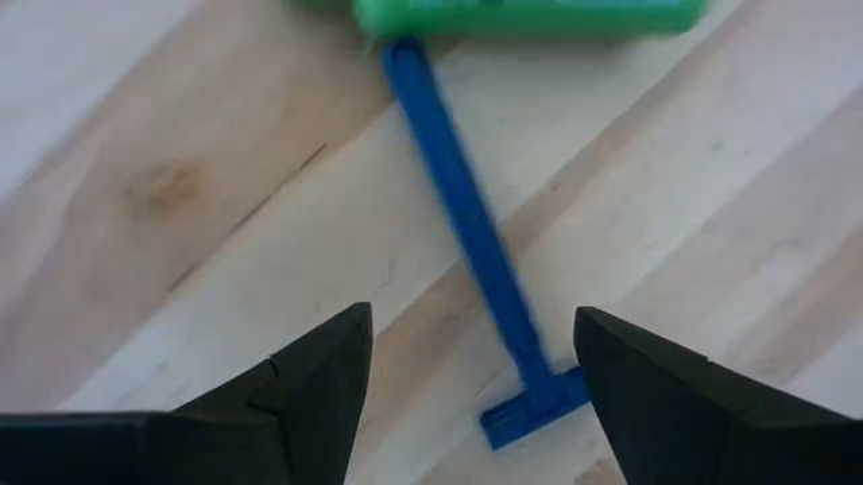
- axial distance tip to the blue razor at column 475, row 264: 1.6 centimetres
